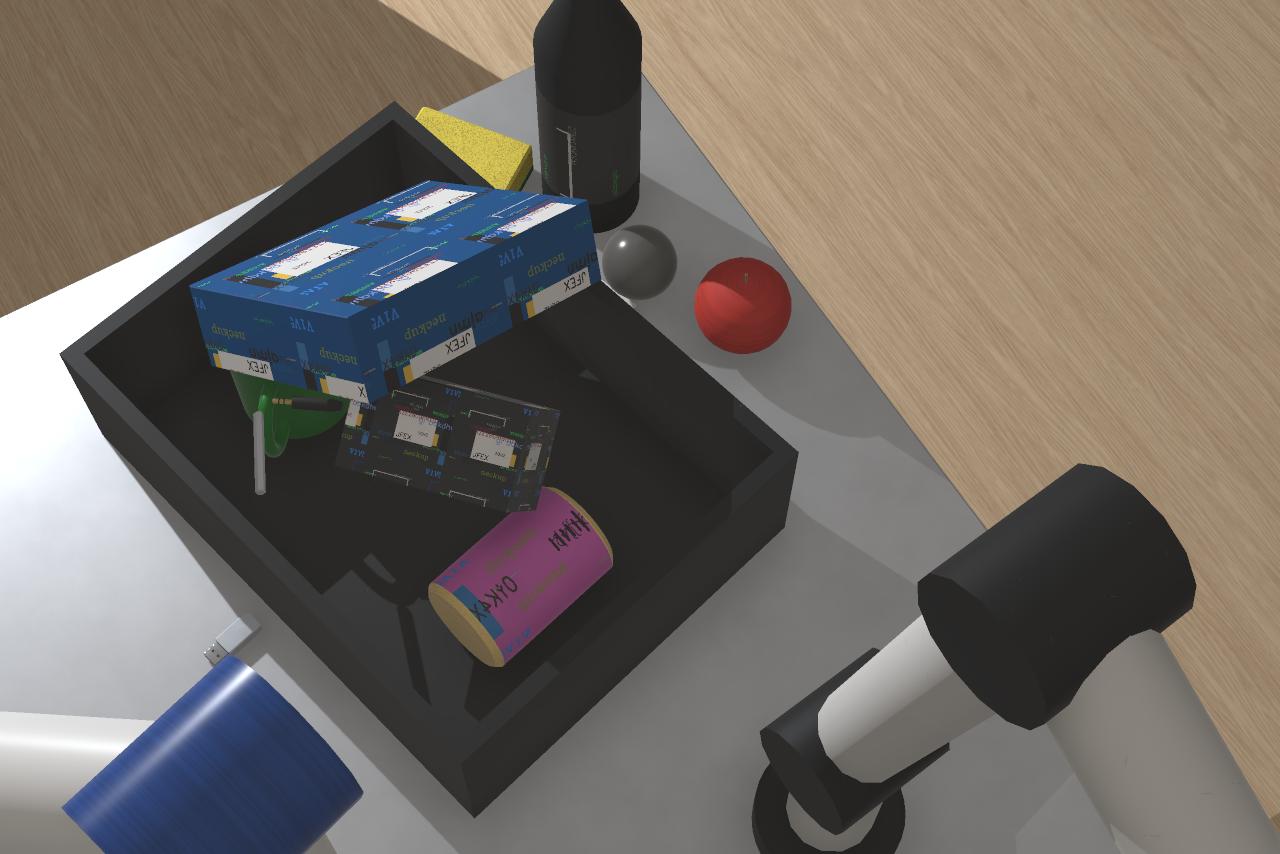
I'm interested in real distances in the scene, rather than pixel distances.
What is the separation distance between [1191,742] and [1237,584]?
1.331 metres

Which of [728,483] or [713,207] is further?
[713,207]

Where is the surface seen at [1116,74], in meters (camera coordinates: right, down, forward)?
(0.583, -0.431, 2.302)

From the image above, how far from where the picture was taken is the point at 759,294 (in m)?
1.358

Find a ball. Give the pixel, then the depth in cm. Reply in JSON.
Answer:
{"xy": [639, 262], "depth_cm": 138.2}

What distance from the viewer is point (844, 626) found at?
4.298 feet

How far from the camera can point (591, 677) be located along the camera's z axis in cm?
122.6

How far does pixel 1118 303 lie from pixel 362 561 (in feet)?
3.726

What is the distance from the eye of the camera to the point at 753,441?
4.102ft

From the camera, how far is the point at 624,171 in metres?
1.401

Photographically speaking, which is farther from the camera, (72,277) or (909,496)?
(72,277)

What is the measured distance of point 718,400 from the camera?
125.4cm

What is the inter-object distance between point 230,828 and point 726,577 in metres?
0.639

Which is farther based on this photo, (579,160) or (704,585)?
(579,160)

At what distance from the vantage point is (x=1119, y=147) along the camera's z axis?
7.387 ft

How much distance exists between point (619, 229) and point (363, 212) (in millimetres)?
234

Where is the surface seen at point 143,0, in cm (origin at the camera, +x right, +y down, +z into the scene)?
(-61.7, -53.0, 234.0)

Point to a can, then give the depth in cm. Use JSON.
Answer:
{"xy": [521, 577], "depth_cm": 124.2}

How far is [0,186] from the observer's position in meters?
2.210
